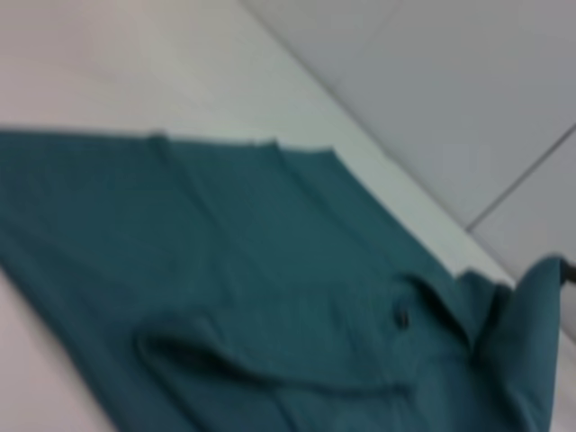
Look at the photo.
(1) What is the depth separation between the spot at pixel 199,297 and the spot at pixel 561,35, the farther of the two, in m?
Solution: about 0.535 metres
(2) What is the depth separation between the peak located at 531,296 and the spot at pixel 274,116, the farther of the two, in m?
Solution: about 0.172 metres
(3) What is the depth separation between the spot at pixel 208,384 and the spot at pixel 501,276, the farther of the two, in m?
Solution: about 0.568 metres
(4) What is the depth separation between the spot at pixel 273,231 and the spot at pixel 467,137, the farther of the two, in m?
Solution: about 0.484 metres
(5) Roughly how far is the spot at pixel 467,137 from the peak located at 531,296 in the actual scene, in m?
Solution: about 0.444 metres
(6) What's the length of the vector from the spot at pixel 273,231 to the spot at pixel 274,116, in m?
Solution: about 0.312 metres
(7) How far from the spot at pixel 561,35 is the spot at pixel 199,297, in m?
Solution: about 0.793 metres
